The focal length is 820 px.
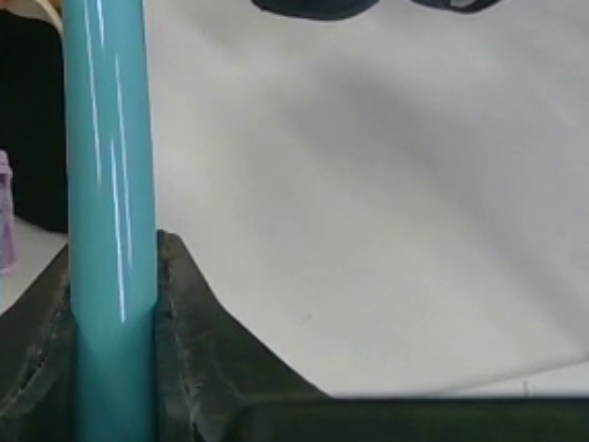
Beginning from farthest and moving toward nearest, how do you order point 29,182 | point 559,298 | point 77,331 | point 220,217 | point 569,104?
1. point 569,104
2. point 559,298
3. point 220,217
4. point 29,182
5. point 77,331

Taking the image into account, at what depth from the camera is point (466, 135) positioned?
56.9cm

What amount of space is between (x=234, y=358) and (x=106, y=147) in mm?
35

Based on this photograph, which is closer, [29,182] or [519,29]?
[29,182]

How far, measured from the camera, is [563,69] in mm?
613

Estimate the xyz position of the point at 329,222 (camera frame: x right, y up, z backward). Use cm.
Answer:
(2.0, 0.0, -51.9)

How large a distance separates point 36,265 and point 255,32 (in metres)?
0.214

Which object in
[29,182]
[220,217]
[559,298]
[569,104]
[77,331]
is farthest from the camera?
[569,104]

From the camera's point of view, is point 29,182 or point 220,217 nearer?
point 29,182

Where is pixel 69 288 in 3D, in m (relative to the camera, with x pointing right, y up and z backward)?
(-0.031, -0.009, -0.110)

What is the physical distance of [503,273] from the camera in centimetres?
54.6

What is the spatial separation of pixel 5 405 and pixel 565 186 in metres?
0.548

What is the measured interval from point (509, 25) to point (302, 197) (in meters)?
0.216

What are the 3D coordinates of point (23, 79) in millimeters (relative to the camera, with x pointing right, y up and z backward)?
(-159, 83, -460)

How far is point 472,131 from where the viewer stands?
1.878ft

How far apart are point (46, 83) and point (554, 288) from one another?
1.125ft

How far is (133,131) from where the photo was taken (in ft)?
0.361

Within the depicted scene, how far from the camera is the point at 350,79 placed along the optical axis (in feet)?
1.819

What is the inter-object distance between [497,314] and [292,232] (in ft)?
0.449

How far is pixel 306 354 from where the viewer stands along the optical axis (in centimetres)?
49.0

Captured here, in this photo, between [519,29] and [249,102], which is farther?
[519,29]

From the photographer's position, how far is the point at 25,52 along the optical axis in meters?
0.464

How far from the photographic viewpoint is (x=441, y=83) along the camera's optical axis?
0.577 meters
